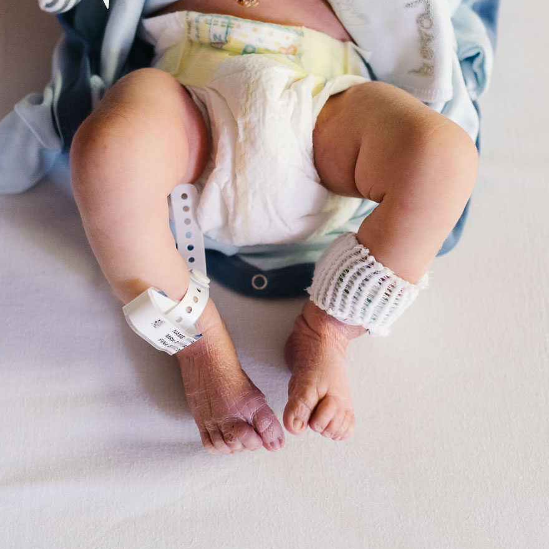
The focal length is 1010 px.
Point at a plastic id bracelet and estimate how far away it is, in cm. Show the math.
Location: (160, 306)
Endpoints: (161, 350), (195, 189)
Size in the image = sqrt((195 - 161)**2 + (350 - 189)**2) = 165 px
True size ~ 7.0 cm
Depth = focal length * true size / size in the image = 1010 * 7.0 / 165 = 42.8 cm
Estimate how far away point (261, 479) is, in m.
0.437
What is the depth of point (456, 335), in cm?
46.9
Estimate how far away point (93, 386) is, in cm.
45.4
